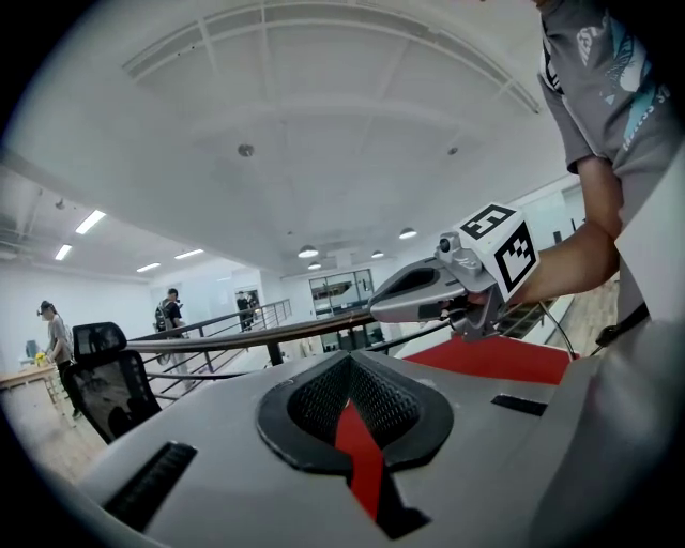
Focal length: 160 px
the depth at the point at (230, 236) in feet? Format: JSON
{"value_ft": 10.1}
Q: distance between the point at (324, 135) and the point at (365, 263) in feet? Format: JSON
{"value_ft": 22.8}
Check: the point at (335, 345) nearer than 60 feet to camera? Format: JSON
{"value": true}
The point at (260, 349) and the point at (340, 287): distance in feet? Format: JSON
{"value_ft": 18.4}
